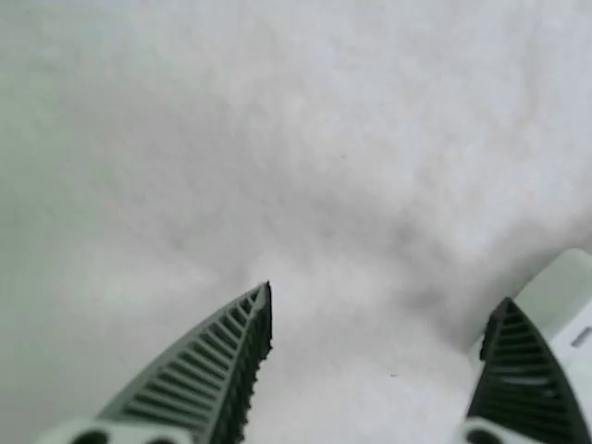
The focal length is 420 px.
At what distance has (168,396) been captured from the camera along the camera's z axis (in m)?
0.085

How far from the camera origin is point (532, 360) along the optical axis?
0.308 feet

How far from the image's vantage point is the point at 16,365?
0.479ft

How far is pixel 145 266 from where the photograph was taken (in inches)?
5.17

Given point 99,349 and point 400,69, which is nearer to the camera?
point 400,69

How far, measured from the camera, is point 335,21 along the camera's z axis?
0.106m

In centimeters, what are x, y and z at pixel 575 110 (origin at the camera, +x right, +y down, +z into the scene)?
(7.5, -3.0, 11.2)

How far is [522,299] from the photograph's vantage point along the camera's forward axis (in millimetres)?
130

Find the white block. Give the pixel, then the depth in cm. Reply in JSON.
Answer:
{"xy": [566, 294], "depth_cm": 12.4}

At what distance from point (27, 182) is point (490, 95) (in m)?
0.133

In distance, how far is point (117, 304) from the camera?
136mm

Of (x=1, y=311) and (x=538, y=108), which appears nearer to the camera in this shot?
(x=538, y=108)

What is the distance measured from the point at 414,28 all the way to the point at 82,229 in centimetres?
11.0

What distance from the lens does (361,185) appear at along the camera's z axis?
12.1 cm

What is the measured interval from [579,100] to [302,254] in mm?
86

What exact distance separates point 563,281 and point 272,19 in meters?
0.112

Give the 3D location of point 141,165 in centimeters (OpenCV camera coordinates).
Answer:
(-4.4, -1.7, 12.0)
